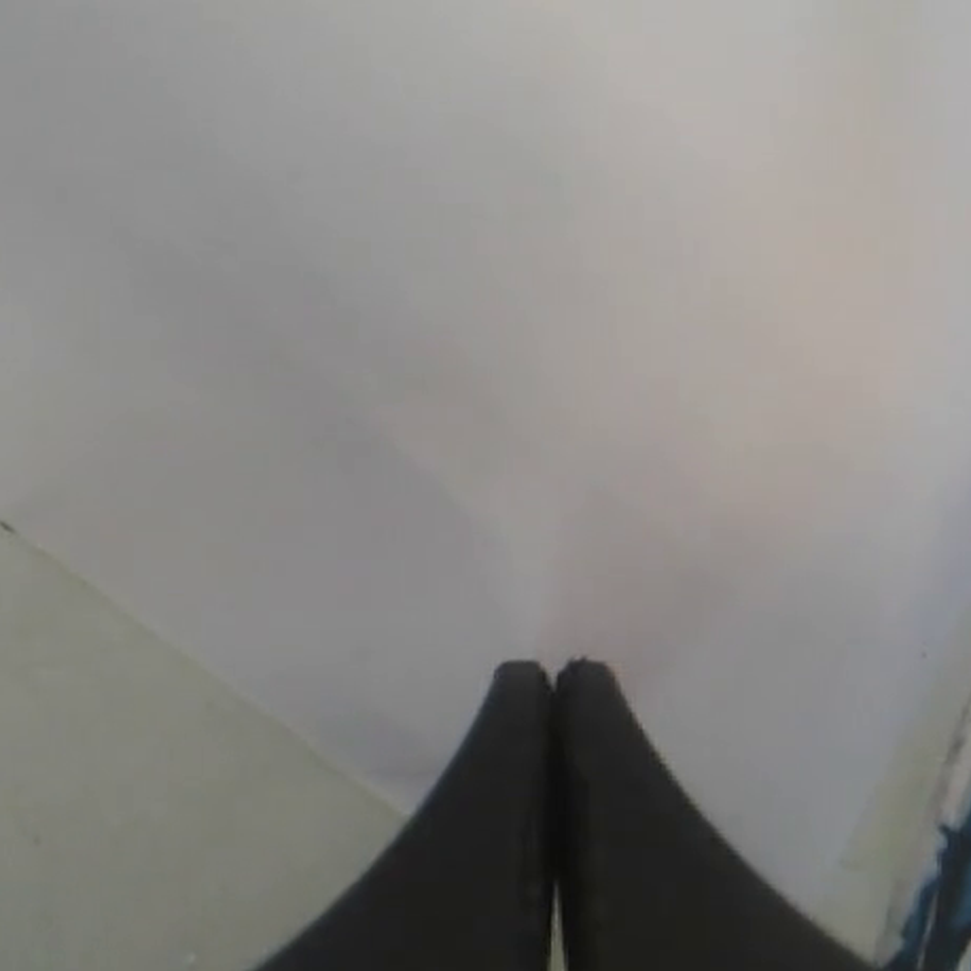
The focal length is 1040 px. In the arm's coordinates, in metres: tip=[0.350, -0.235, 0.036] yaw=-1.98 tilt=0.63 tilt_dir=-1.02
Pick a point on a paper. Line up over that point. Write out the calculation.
Paper: pixel (562, 361)
Spot straight below the gripper: (510, 728)
Error right in the image ≈ 0.007 m
Error up in the image ≈ 0.049 m
Image right, in the arm's axes = (cos(yaw), sin(yaw)) = (cos(-1.98), sin(-1.98)) = (-0.398, -0.917)
Image up, in the arm's axes = (-sin(yaw), cos(yaw)) = (0.917, -0.398)
Move = error right × image right + error up × image up = 0.007 × (-0.398, -0.917) + 0.049 × (0.917, -0.398) = (0.042, -0.026) m
Target = tip + move = (0.350, -0.235) + (0.042, -0.026) = (0.392, -0.261) m
Length of the move = √(0.042² + (-0.026)²) = 0.049 m
Lined up already (within 0.02 m)? 0.049 ≥ 0.02, so no
